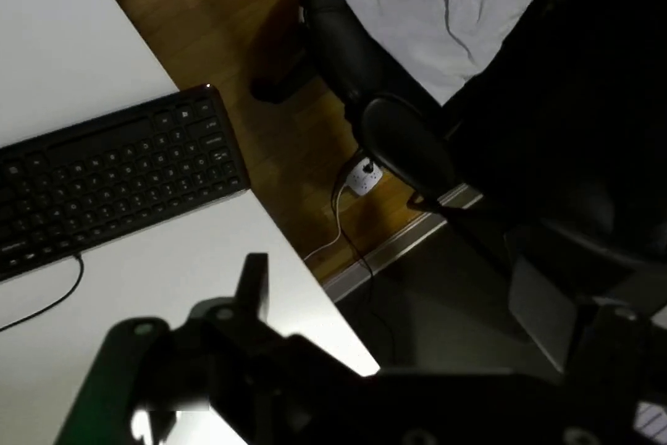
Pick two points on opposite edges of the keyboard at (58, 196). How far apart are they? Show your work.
Physical size: about 13.5 cm
Endpoints: (37, 137), (78, 251)
Size in the image = sqrt((78 - 37)^2 + (251 - 137)^2) = 121 px
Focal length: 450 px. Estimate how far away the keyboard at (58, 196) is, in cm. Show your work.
Distance from the camera = focal length * physical size / size in the image = 450 * 13.5 / 121 = 50.2 cm
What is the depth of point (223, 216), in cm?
59.8
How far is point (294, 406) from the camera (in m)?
0.086
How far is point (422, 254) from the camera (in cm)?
156.6
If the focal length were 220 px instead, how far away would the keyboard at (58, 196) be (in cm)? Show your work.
Distance from the camera = focal length * physical size / size in the image = 220 * 13.5 / 121 = 24.5 cm
